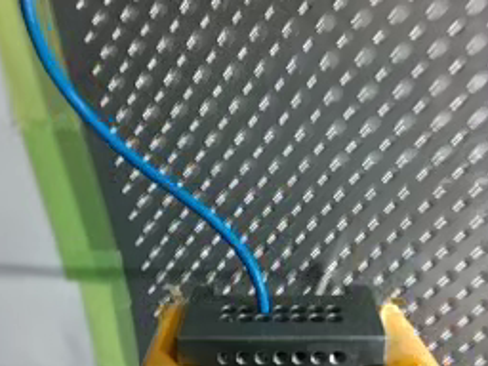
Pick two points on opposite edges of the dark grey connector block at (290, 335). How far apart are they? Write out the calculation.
Real span ≈ 4.0 cm
Endpoints: (177, 338), (383, 333)
Span in the image = √((383 − 177)² + (338 − 333)²) = 206 px
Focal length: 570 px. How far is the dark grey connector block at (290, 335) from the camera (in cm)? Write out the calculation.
Distance from the camera = focal length × real span ÷ span in the image = 570 × 4.0 ÷ 206 = 11.1 cm
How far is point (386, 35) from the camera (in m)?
0.316
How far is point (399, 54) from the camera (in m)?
0.319
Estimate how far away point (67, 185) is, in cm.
41.3
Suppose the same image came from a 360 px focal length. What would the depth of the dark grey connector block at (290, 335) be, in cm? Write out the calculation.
Distance from the camera = focal length × real span ÷ span in the image = 360 × 4.0 ÷ 206 = 7.0 cm
